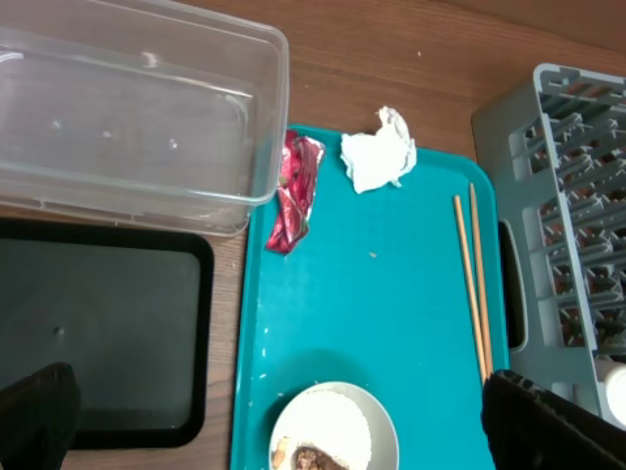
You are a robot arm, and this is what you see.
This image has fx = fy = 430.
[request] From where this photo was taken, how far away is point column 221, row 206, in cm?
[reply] 36.8 centimetres
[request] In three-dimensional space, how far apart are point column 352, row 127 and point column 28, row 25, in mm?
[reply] 366 millimetres
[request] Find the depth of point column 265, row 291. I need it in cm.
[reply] 43.5 centimetres
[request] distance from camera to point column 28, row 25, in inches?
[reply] 15.9 inches
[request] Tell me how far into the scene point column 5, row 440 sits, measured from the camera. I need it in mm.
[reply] 67 millimetres
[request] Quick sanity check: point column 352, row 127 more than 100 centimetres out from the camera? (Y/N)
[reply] N
